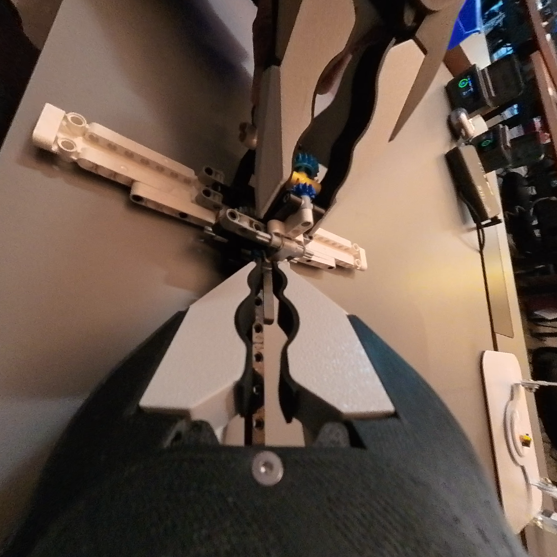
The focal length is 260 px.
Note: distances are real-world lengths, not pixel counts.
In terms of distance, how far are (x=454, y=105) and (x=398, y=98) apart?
20.79 inches

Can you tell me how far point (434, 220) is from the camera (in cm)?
38.4

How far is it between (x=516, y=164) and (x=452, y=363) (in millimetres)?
443

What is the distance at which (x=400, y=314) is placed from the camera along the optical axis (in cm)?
28.3

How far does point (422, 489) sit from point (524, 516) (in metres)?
0.522

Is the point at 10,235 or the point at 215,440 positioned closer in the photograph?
the point at 215,440

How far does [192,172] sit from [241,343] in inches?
4.73

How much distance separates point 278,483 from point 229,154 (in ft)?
0.631

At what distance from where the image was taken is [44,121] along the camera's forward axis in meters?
0.116

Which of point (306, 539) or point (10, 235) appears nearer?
point (306, 539)

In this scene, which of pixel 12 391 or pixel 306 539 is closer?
pixel 306 539

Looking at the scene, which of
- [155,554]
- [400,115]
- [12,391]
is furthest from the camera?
[400,115]

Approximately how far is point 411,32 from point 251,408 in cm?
19.6

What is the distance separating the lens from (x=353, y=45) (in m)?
0.147

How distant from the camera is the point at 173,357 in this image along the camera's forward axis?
75 millimetres

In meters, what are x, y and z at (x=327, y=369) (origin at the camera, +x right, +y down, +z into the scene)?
(0.014, 0.026, 0.074)

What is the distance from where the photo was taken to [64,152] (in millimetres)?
118

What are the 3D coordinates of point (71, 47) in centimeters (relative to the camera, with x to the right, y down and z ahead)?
(-11.0, -12.2, 13.9)

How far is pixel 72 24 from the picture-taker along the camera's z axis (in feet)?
0.464

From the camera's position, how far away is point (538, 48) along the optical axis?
5.524ft

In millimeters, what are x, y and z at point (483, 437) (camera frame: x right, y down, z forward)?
(263, 205, 345)

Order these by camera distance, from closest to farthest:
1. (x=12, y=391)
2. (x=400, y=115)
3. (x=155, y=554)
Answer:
(x=155, y=554) → (x=12, y=391) → (x=400, y=115)

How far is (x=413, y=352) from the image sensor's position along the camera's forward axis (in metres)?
0.285
